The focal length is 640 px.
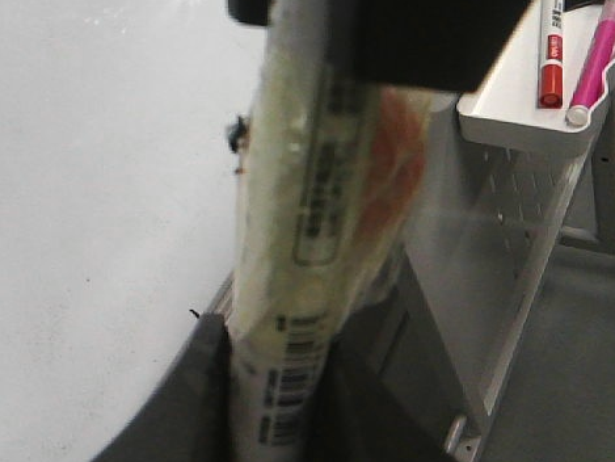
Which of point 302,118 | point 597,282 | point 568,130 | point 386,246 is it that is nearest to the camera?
point 302,118

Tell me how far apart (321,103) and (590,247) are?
3.547ft

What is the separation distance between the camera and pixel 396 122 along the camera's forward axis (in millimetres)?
90

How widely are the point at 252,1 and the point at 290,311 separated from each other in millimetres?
42

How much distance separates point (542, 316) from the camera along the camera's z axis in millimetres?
1110

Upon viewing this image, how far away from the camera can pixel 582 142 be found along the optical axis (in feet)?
1.420

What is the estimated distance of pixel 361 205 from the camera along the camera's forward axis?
0.289ft

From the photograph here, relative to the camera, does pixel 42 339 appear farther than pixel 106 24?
No

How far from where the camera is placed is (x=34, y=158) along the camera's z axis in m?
0.207

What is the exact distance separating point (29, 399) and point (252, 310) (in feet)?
0.447

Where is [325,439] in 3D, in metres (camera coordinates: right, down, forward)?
(0.002, 0.028, 0.091)

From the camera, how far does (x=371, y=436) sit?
0.080 m

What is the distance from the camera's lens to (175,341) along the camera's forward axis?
224mm

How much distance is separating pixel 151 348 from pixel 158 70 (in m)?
0.100

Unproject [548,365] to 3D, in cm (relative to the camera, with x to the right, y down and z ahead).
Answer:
(37.6, 20.8, 106.3)

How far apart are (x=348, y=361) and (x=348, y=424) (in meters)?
0.016

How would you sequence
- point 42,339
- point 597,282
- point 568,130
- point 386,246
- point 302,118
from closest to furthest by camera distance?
point 302,118 → point 386,246 → point 42,339 → point 568,130 → point 597,282

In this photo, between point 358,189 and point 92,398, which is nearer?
point 358,189

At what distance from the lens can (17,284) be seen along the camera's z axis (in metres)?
0.200

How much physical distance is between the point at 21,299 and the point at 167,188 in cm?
6.1

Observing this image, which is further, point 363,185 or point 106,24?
point 106,24

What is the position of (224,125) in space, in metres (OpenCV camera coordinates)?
(-0.032, -0.041, 0.245)

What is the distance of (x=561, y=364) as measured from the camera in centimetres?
105.8
